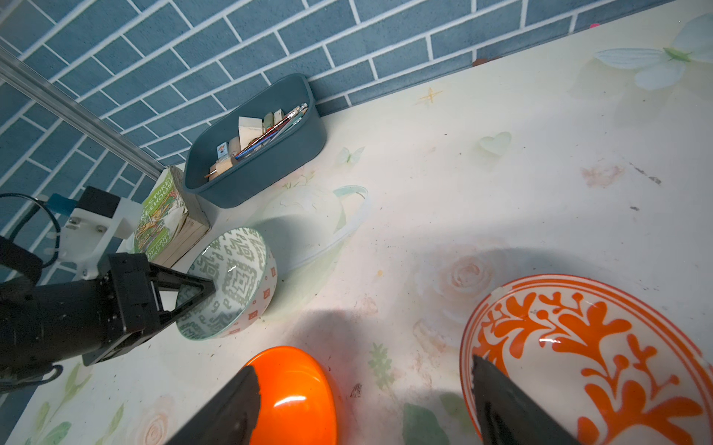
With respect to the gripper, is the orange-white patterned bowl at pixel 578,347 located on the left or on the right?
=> Right
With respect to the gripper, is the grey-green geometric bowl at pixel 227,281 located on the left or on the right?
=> Left
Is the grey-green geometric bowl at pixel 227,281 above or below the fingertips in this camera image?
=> Above
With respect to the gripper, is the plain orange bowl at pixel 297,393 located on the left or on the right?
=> Left
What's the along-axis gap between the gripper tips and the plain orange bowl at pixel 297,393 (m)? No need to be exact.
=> ~0.08 metres
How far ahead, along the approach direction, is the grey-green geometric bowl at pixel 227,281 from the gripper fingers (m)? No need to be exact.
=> ~0.18 metres
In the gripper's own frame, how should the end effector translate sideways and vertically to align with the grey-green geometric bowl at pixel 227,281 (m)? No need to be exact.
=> Left: 0.16 metres, then down: 0.10 metres
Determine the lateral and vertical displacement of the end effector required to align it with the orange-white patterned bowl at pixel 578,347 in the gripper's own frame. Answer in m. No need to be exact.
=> Right: 0.15 metres, then down: 0.06 metres
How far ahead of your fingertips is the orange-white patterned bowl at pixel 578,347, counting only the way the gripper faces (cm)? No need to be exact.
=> ~6 centimetres
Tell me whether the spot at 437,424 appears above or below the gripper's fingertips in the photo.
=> Below
